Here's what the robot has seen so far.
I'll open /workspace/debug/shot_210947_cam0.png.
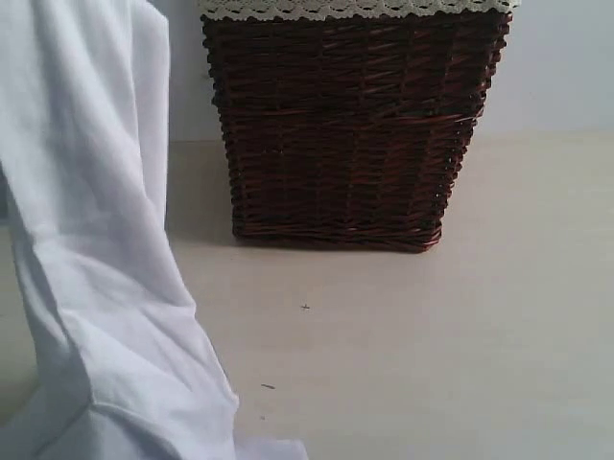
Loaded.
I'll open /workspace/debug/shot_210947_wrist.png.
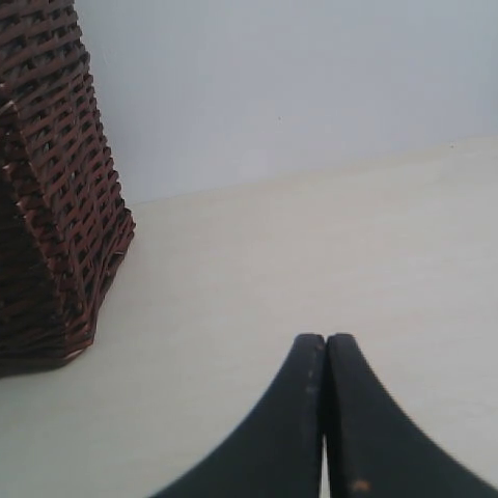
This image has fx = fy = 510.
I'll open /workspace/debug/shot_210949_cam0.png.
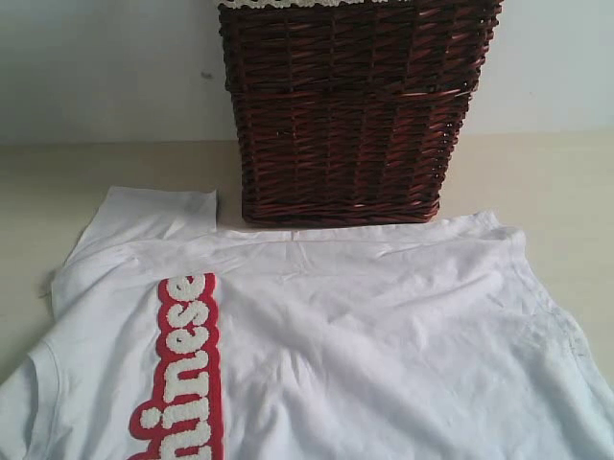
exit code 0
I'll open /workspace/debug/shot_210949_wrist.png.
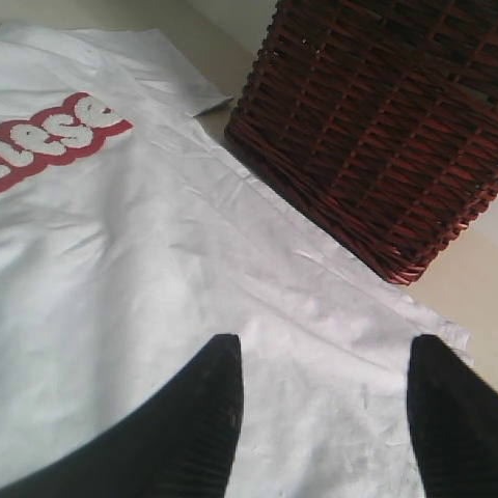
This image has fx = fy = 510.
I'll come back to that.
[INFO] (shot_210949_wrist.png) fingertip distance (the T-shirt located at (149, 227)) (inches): 12.7
